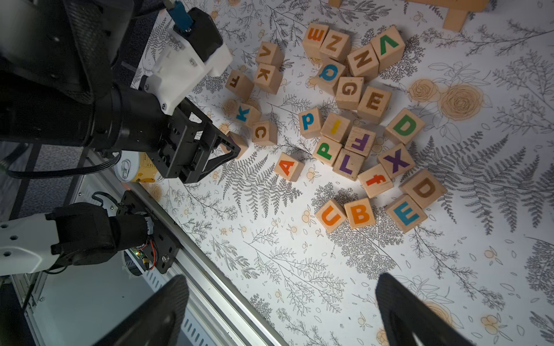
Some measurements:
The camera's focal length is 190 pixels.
TCP to the cube located at (x=387, y=43), side/vertical/depth components? Answer in a sentence. The three-part move needed to put the fingertips on the cube located at (x=387, y=43) is 13 centimetres right, 11 centimetres up and 21 centimetres forward.
Which way is the plain-wood letter block located at (x=404, y=212), left or right of the gripper jaws? Answer in a sentence. To reach the plain-wood letter block located at (x=404, y=212), the hand has to go right.
How far ahead, along the approach direction, is the plain-wood letter block located at (x=404, y=212) from the gripper fingers? Answer in a sentence. The fingertips would draw even with the plain-wood letter block located at (x=404, y=212) after a forward move of 11 centimetres.
